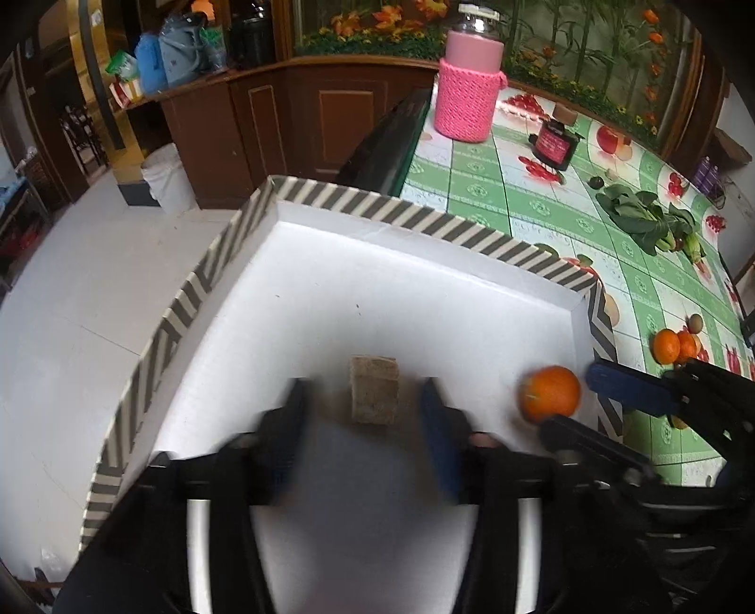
Jaw opening for the brown block? 1.8 centimeters.
Which of these two is further from the camera: the striped tray, the brown block? The striped tray.
Any idea how far the striped tray at (424, 222) is from the brown block at (374, 395)? 10.4 centimeters.
